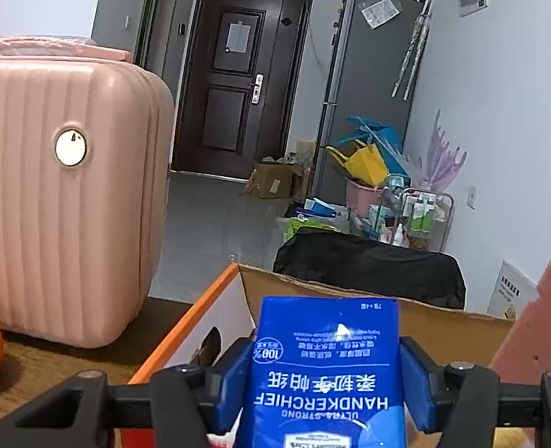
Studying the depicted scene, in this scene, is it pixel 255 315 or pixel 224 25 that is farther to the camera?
pixel 224 25

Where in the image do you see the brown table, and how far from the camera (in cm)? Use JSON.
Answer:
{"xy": [30, 370], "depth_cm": 31.2}

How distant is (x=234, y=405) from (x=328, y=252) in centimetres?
104.9

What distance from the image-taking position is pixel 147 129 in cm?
32.8

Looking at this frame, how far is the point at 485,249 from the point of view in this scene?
1502 mm

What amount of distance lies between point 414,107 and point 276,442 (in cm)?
281.7

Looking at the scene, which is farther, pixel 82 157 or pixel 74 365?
pixel 74 365

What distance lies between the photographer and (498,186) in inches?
57.97

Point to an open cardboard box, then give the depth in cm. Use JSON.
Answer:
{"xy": [454, 328], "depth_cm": 38.4}

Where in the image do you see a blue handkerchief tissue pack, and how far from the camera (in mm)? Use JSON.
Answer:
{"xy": [325, 375], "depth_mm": 131}

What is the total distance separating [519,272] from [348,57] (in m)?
1.911

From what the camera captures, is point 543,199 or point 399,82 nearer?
point 543,199

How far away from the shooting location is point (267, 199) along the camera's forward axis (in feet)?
13.258

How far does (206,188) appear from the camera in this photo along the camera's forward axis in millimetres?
4200

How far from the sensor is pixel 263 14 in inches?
166.20

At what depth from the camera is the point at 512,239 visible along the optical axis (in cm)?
132.6

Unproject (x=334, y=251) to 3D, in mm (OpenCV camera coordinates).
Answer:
(151, 72, 1153)

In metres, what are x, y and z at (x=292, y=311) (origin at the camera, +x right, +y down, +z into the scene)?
(0.006, 0.031, 0.156)

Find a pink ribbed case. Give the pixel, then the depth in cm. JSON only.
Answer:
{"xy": [12, 203], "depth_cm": 30.0}

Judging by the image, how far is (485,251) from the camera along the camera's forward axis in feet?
4.963

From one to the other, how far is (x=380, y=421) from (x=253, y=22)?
4651 mm
